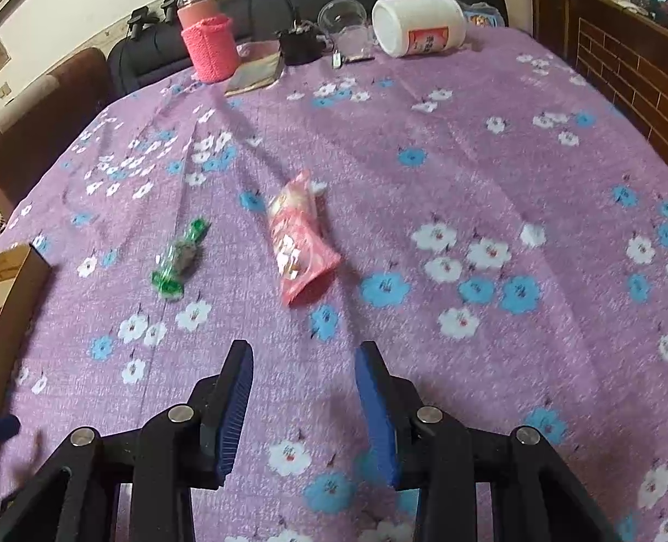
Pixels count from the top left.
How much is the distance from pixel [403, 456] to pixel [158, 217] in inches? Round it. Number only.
11
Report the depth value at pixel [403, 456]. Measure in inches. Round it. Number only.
3
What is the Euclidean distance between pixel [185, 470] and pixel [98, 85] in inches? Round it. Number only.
79
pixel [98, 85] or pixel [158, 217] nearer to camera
pixel [158, 217]
